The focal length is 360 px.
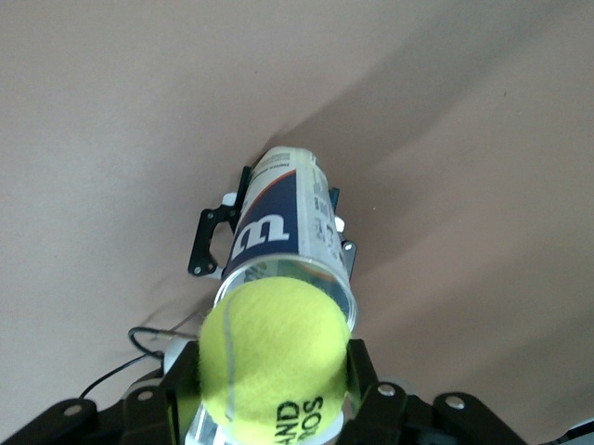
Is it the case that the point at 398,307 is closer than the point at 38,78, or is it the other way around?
the point at 38,78

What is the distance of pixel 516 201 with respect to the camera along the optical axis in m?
0.398

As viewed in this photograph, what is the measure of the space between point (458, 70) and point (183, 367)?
333mm

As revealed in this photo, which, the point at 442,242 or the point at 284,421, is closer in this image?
the point at 284,421

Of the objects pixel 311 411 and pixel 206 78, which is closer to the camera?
pixel 311 411

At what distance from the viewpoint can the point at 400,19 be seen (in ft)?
0.994

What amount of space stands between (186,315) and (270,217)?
30.0 centimetres

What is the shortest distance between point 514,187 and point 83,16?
0.445m

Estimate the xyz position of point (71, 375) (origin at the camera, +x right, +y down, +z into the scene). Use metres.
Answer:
(-0.334, 0.222, 0.523)

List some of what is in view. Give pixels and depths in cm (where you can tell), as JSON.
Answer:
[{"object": "clear ball can", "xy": [279, 233]}, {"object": "yellow tennis ball", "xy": [274, 356], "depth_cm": 12.5}]

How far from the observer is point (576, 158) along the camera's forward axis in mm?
373

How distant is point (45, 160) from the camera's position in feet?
1.168

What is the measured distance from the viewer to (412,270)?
445 mm

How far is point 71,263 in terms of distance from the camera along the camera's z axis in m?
0.421

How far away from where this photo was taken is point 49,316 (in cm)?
46.3

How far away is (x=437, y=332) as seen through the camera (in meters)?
0.502

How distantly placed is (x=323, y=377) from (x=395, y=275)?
1.109ft

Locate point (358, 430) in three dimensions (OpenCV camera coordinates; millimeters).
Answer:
(15, 51, 88)
